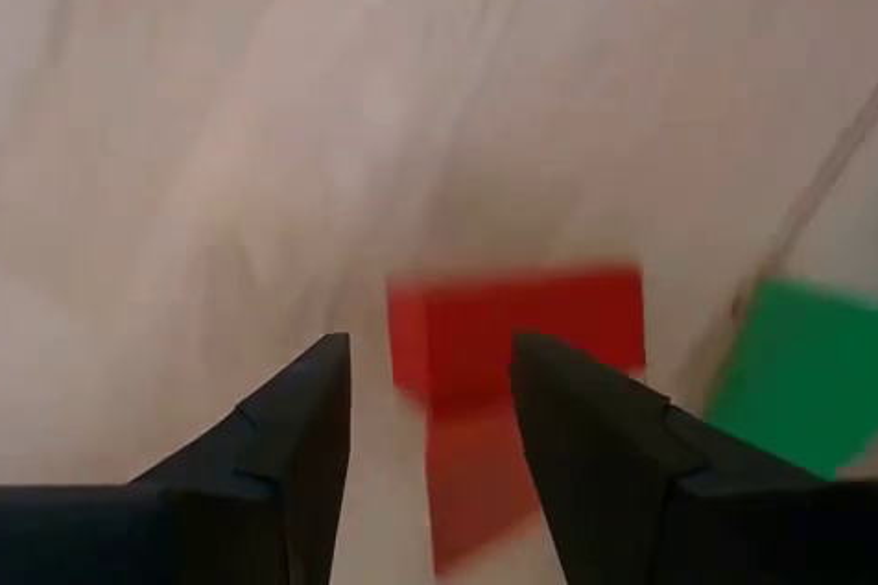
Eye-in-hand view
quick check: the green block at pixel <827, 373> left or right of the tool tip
right

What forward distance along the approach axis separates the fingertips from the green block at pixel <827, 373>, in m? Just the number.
0.021

